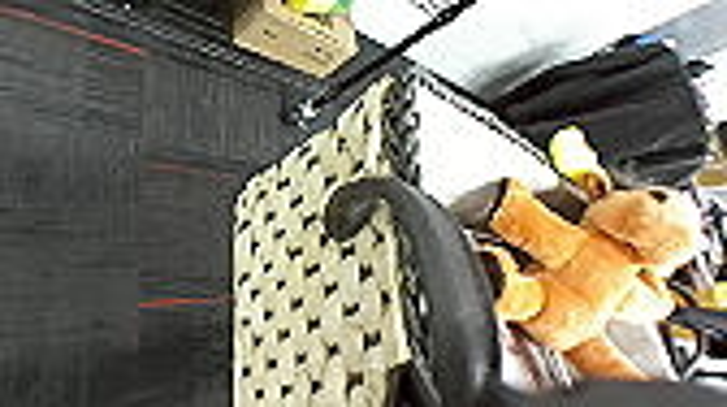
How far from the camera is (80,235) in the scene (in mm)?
786

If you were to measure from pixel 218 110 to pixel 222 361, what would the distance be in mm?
678

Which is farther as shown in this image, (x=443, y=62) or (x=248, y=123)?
(x=443, y=62)

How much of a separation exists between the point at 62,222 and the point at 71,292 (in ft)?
0.458

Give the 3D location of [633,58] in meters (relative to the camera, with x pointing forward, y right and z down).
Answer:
(1.377, 0.986, -0.558)

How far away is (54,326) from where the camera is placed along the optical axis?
0.720 m

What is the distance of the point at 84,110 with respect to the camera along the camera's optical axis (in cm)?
85.4

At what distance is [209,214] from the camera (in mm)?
1008

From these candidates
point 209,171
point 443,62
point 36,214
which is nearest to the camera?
point 36,214

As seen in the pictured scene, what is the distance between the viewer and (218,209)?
102.7 centimetres

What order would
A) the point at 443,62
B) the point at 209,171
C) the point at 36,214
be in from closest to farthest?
the point at 36,214 → the point at 209,171 → the point at 443,62

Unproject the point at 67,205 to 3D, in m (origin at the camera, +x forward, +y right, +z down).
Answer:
(0.782, -0.591, -0.018)

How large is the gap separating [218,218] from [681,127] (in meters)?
1.435

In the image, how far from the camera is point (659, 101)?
1274 mm

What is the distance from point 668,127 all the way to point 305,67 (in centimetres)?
116.7

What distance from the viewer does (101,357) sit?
76.3 centimetres

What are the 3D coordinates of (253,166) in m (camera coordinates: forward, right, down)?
(1.140, -0.309, -0.140)

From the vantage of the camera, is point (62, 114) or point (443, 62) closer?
point (62, 114)

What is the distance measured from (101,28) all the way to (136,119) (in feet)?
0.765

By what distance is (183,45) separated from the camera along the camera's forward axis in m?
1.077

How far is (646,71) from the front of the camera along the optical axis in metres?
1.323

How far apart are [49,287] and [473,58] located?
171.9 cm
